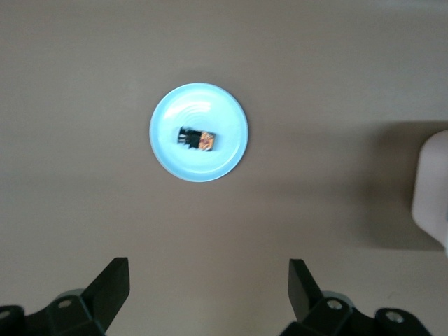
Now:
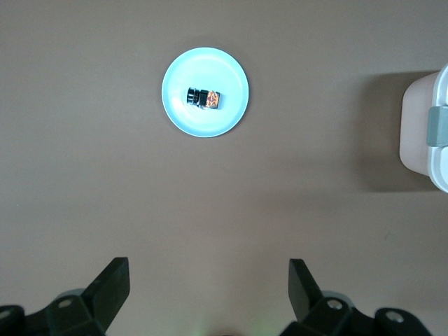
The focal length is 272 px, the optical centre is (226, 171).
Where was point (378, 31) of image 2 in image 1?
[398, 73]
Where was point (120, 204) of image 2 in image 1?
[103, 243]
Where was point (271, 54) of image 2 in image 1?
[275, 93]
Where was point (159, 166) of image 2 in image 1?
[146, 207]
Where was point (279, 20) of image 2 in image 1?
[286, 55]
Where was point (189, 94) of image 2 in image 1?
[180, 134]
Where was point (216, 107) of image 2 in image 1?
[210, 149]
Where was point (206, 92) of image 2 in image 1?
[199, 134]
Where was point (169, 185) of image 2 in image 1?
[156, 228]
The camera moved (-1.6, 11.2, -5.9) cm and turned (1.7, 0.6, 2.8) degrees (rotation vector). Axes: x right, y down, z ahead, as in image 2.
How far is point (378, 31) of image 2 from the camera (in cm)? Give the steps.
Match in image 1: (398, 73)
Lens distortion: small
With the camera's turn undone = (398, 73) rotated by (-1.7, -0.6, -2.8) degrees = (388, 75)
Shift in y = 75 - 31 = 44 px
Pixels from centre = 75 - 171 = -96 px
Depth = (focal length · move down - pixels from centre · move ahead) / shift = (272 · 11.2 - (-96) · (-5.9)) / 44 = (3046.4 - 566.4) / 44 = 2480 / 44 = 56.4 cm
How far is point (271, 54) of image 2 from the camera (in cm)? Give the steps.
Match in image 1: (275, 93)
Lens distortion: small
With the camera's turn undone = (275, 93) rotated by (-1.7, -0.6, -2.8) degrees = (268, 100)
Shift in y = 100 - 54 = 46 px
Pixels from centre = 100 - 171 = -71 px
Depth = (focal length · move down - pixels from centre · move ahead) / shift = (272 · 11.2 - (-71) · (-5.9)) / 46 = (3046.4 - 418.9) / 46 = 2627.5 / 46 = 57.1 cm
